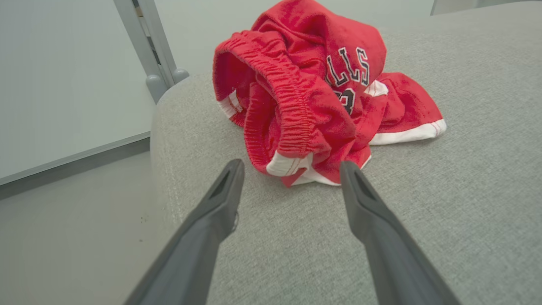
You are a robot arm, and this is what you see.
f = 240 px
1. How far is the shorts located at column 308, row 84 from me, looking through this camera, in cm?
15.2 centimeters
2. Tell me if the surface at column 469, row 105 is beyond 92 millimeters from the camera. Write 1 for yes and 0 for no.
1
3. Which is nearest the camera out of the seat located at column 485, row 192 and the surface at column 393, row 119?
The seat located at column 485, row 192
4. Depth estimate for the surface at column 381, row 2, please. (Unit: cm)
75.3 centimeters
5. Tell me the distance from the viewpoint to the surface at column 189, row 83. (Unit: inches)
14.3 inches
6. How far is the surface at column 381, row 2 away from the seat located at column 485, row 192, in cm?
81.6 centimeters
